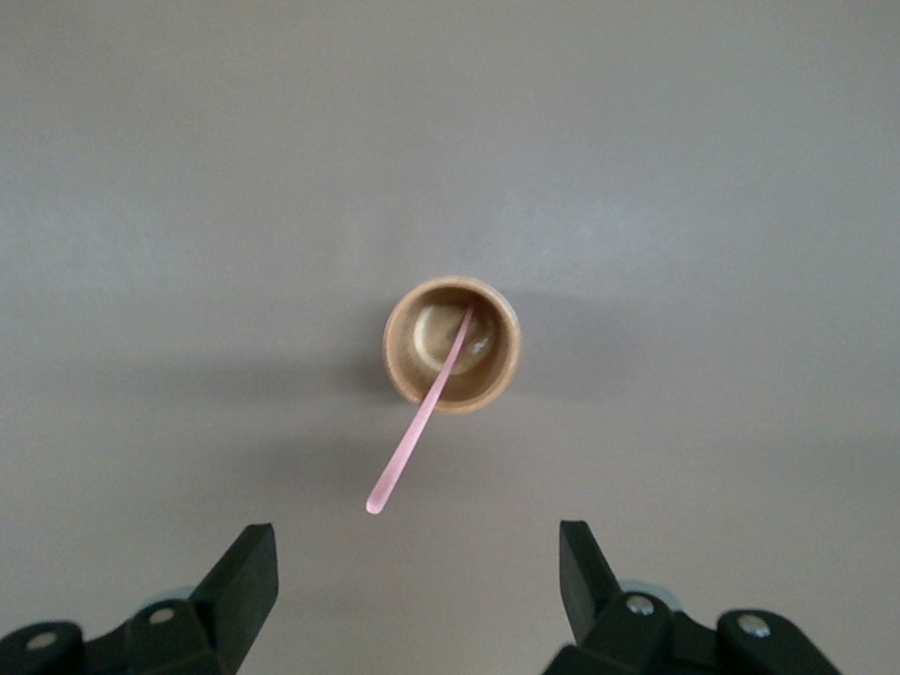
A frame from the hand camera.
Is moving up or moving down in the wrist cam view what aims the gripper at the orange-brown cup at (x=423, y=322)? up
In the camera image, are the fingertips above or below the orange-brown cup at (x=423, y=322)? below
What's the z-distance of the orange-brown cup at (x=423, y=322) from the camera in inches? 16.1 in
